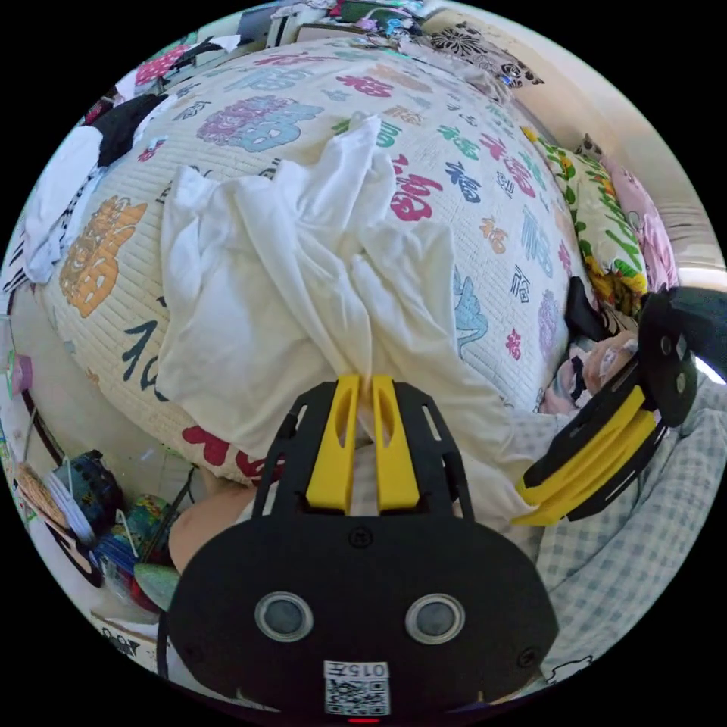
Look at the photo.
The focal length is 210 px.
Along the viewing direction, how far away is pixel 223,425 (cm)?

around 18.4 centimeters

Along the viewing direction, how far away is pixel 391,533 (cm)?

around 4.6 centimeters

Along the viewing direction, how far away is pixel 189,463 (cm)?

around 19.1 centimeters

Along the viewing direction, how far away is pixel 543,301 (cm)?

around 34.8 centimeters

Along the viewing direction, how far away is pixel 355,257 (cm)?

around 20.5 centimeters

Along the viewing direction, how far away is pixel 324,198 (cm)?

around 19.5 centimeters

